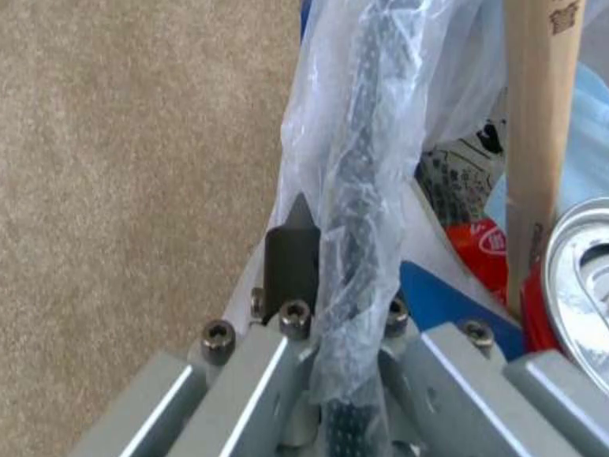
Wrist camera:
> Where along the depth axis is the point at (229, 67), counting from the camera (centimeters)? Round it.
50
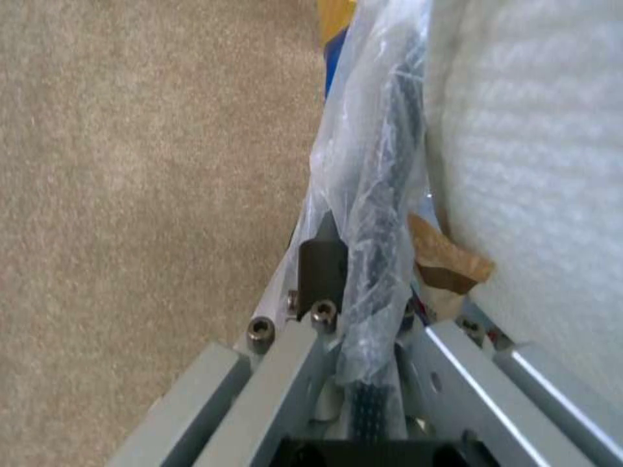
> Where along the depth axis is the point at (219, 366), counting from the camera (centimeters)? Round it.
8
